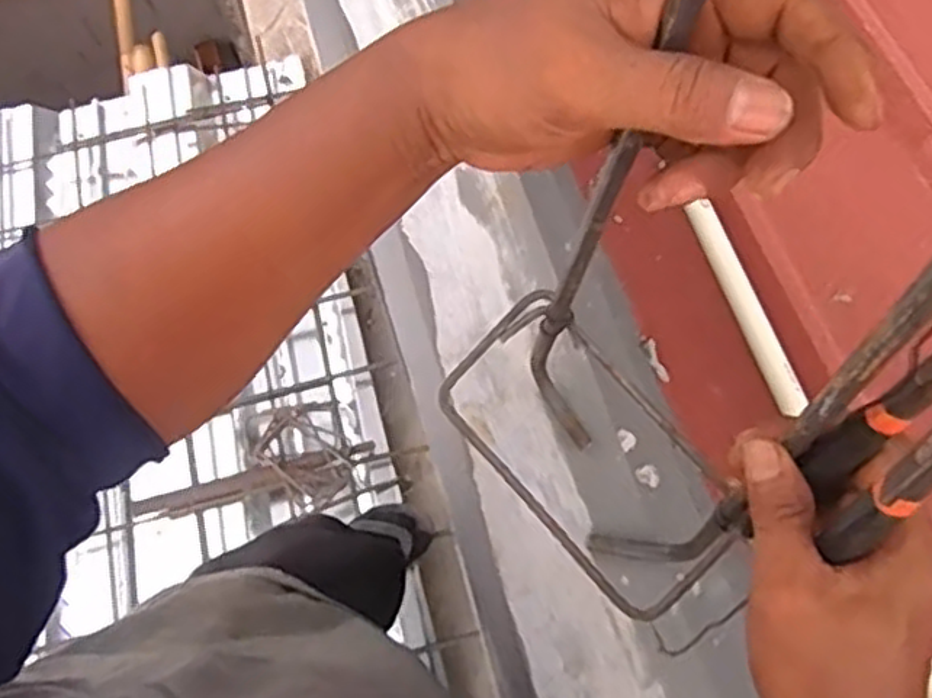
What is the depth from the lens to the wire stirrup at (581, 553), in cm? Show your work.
Edge pixels: (484, 334), (681, 601)
True size across the line of sight ≈ 16.4 cm
Size in the image = sqrt((681 - 484)^2 + (601 - 334)^2) = 332 px
Focal length ≈ 850 px
Distance from the camera = focal length * true size / size in the image = 850 * 16.4 / 332 = 42.0 cm
